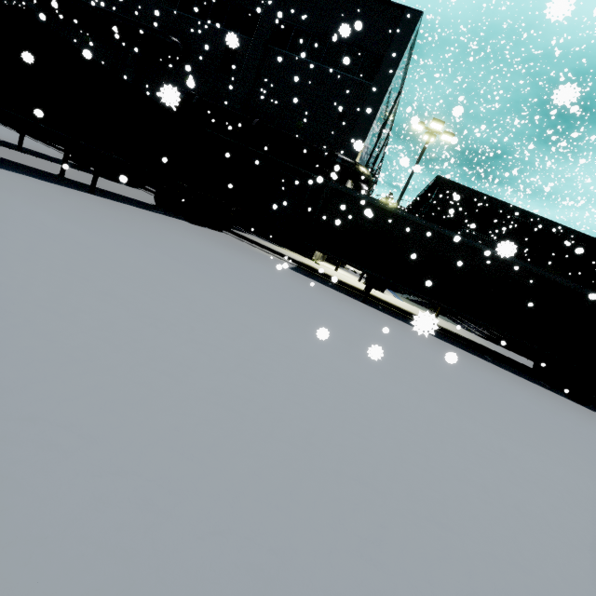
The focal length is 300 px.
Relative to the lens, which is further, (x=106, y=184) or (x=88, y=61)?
(x=106, y=184)

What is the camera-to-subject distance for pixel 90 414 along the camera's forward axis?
6.36ft

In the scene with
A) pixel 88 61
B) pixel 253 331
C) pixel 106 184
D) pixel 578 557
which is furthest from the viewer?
pixel 106 184

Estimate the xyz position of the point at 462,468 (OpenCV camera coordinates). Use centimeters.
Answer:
(181, 188, 328)

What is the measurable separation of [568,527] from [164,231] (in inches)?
394

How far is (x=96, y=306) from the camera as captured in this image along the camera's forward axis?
10.6ft

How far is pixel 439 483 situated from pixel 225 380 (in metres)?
2.28

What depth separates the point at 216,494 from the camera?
179cm

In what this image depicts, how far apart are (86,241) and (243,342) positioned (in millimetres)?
3482

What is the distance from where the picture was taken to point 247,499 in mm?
1845

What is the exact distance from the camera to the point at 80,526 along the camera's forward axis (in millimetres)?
1365

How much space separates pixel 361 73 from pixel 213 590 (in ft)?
73.7

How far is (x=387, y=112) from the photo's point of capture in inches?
937

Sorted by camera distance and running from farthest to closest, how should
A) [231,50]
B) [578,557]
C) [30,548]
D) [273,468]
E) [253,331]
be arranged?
[231,50], [253,331], [578,557], [273,468], [30,548]

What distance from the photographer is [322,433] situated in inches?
110

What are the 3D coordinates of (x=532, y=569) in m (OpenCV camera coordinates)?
(1.82, 2.11, 2.31)

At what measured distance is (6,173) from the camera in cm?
739

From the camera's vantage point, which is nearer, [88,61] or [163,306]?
[163,306]

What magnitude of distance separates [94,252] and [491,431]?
695 centimetres

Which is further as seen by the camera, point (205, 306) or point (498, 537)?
point (205, 306)

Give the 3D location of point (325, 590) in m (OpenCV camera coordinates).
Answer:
(0.14, 1.52, 1.55)

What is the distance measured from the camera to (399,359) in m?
6.49

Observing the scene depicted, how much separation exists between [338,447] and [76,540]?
1.96 meters
